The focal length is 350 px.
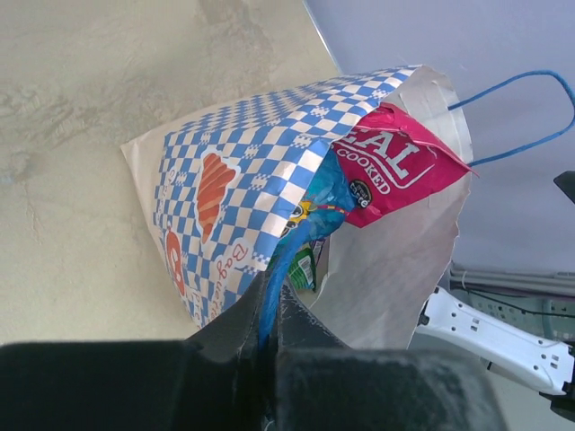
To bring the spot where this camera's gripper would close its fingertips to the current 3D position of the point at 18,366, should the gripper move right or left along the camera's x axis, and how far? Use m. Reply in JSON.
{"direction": "left", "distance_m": 0.017}

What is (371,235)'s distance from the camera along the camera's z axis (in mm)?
431

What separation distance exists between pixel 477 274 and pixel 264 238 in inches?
29.27

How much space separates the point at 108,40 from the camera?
1.244 feet

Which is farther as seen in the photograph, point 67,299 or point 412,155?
point 67,299

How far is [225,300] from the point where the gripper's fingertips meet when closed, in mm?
59

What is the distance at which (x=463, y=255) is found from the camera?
78.9cm

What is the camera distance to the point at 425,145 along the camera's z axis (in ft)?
0.926

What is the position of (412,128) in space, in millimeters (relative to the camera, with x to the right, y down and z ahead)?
(98, -73, 284)

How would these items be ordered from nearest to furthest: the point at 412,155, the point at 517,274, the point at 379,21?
the point at 412,155 → the point at 379,21 → the point at 517,274

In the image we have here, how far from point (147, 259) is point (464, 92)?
1.718 ft

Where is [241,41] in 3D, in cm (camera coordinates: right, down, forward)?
(-7.1, -24.7, 48.6)

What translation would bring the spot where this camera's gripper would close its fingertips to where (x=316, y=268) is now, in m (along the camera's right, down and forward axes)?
(0.042, 0.043, 0.335)

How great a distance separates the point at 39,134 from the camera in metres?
0.339

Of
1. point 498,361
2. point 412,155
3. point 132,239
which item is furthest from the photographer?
point 498,361

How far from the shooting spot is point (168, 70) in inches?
16.54

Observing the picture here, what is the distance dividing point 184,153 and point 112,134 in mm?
152

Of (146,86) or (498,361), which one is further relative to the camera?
(498,361)

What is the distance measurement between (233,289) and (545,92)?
52.7 centimetres

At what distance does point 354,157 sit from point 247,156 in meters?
0.151

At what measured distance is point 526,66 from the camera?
1.557 feet

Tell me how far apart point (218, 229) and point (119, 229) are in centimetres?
22.2

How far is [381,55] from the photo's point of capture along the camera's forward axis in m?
0.586

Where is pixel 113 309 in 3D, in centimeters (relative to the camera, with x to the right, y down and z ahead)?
(-19.4, 9.9, 37.8)

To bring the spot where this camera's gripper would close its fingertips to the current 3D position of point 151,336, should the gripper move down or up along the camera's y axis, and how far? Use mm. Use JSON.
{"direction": "down", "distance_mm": 111}

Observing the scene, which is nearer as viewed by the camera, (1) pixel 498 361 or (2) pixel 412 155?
(2) pixel 412 155

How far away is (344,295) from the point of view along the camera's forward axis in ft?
1.457
